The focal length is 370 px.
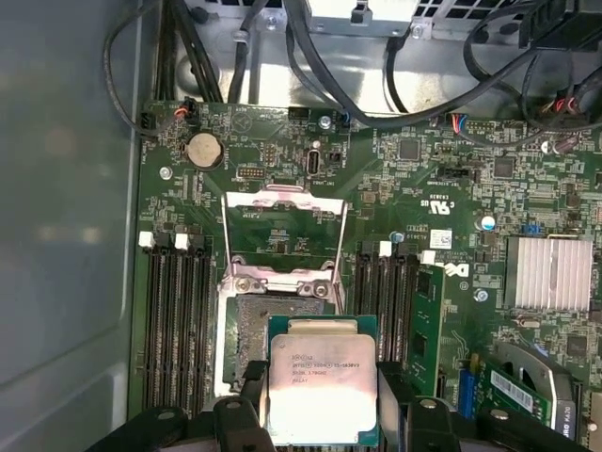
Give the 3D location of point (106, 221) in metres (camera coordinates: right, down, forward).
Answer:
(-0.102, -0.005, 0.197)

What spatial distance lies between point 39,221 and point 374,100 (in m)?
0.194

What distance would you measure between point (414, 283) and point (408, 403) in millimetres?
116

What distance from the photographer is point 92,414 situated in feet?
0.645

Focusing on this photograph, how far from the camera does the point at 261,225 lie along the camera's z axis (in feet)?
0.741

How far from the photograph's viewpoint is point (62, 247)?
0.161 meters

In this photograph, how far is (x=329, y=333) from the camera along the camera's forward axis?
159 mm

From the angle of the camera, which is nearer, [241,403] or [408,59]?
[241,403]

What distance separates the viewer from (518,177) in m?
0.225

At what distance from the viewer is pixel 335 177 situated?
22.6 centimetres

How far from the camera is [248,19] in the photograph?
23.2cm

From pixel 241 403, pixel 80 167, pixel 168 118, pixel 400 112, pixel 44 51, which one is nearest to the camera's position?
pixel 241 403

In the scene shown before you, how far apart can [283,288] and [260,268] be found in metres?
0.018

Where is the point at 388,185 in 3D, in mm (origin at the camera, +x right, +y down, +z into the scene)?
(54, -27, 226)

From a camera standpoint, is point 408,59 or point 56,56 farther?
point 408,59

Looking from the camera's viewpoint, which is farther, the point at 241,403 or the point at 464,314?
the point at 464,314

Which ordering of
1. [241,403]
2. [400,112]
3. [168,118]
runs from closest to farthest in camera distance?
[241,403]
[168,118]
[400,112]

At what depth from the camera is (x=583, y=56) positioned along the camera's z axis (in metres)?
0.218

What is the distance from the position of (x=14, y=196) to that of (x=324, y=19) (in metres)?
0.133

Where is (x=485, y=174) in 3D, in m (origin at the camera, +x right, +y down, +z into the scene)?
(0.114, -0.034, 0.225)

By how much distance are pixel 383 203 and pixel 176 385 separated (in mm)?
167

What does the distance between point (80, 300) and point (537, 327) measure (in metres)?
0.255

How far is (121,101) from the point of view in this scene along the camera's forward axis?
0.669 ft
